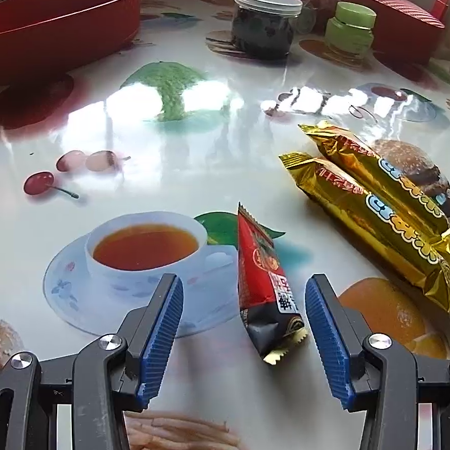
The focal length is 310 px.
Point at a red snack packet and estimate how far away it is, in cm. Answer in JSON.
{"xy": [273, 321], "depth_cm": 10.8}
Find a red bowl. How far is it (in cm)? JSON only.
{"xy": [48, 31], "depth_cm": 19.5}
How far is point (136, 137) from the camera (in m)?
0.19
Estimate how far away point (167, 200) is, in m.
0.17
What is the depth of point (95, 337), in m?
0.12
